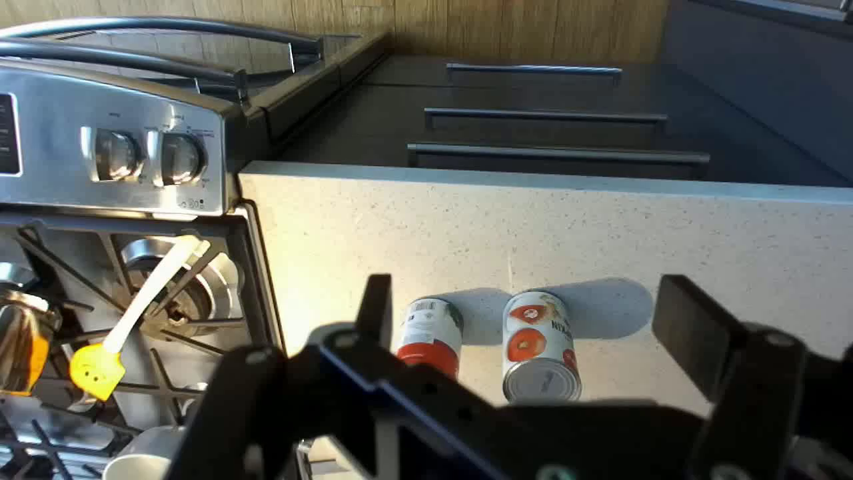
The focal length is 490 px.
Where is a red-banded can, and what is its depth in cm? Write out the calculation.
Pixel: (430, 333)
Opposite edges: (403, 326), (462, 342)
Span in pixels = sqrt((462 - 403)^2 + (342 - 326)^2) = 61 px
Actual span: about 6.7 cm
Distance = focal length * actual span / span in pixels = 490 * 6.7 / 61 = 53.8 cm
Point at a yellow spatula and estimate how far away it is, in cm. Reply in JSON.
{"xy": [96, 367], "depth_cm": 61.2}
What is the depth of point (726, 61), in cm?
86.2
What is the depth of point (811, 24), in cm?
67.8
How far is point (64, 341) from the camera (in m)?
0.62
